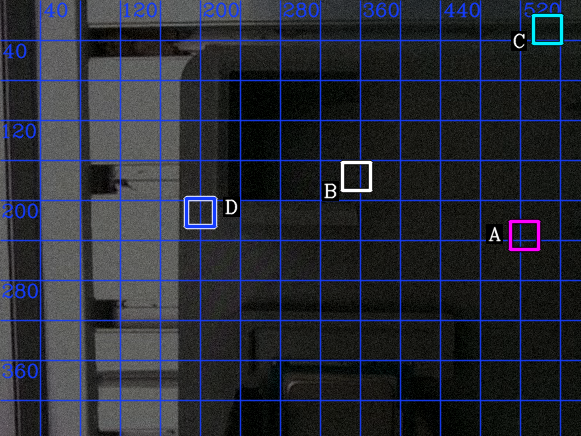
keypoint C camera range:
0.167 metres
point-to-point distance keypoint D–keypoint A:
0.091 metres
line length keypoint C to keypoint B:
0.071 metres
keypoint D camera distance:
0.165 metres
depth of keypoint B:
0.163 metres
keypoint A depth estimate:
0.161 metres
